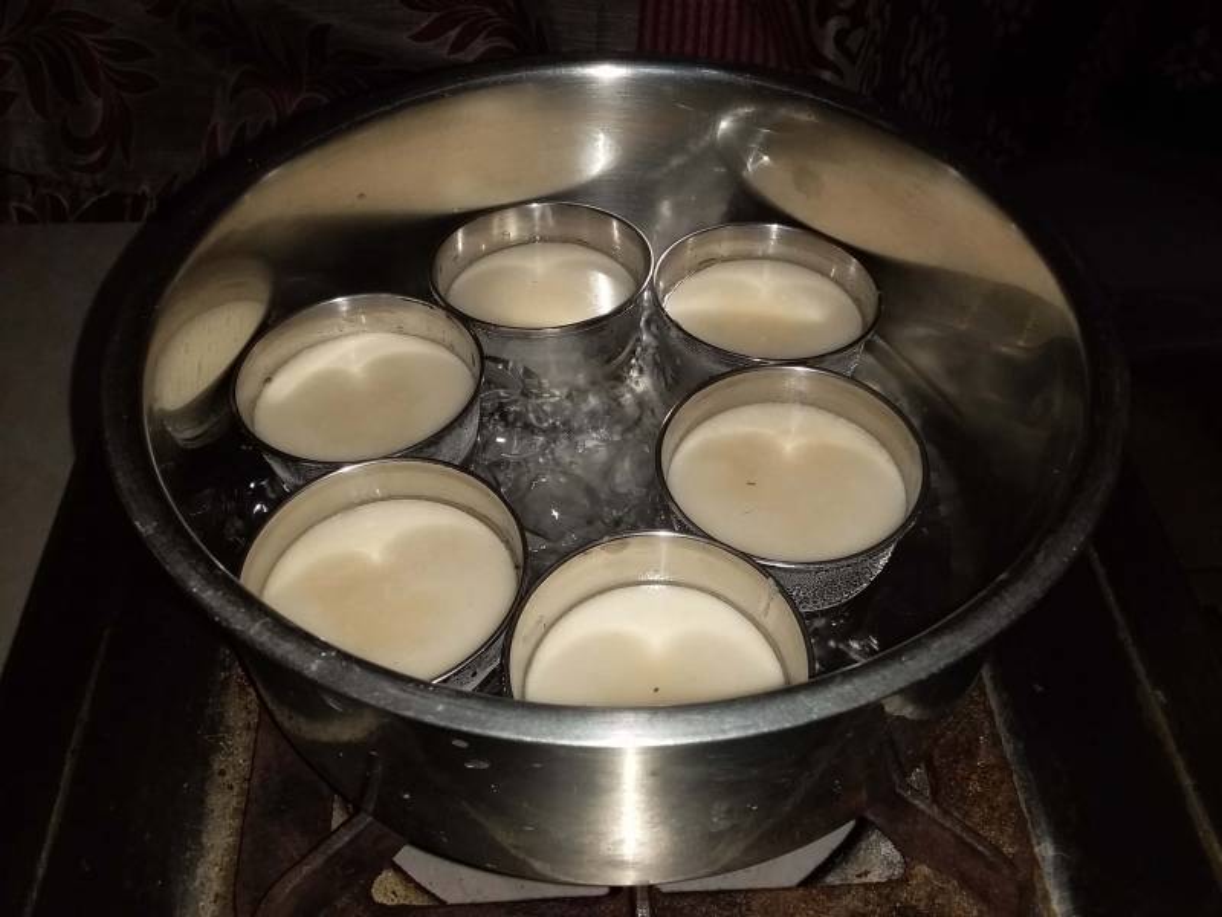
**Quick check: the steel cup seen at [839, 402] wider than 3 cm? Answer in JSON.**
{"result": true}

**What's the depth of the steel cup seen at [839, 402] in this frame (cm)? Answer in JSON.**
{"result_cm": 44}

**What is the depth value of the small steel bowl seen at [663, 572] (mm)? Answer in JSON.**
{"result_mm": 397}

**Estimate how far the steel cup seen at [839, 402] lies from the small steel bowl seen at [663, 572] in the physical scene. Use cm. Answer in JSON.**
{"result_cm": 8}

